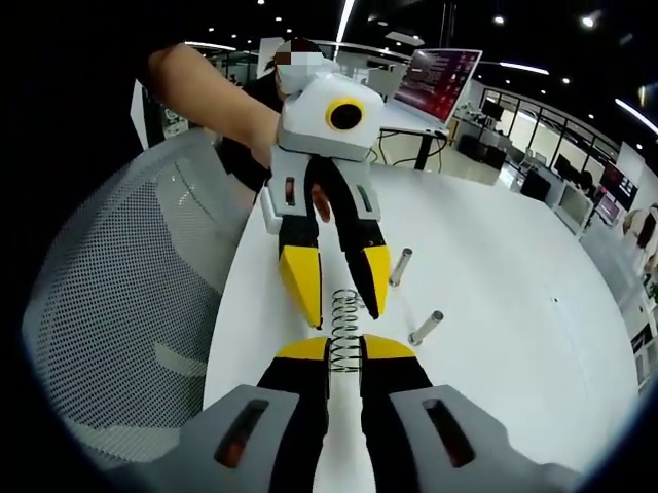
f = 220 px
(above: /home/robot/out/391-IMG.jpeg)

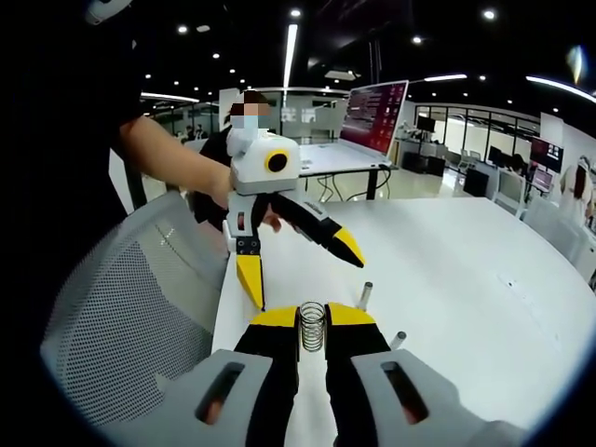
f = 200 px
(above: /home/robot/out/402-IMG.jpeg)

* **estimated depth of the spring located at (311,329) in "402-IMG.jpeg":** 110 mm
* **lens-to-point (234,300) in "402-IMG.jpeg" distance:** 278 mm
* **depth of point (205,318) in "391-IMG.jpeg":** 217 mm
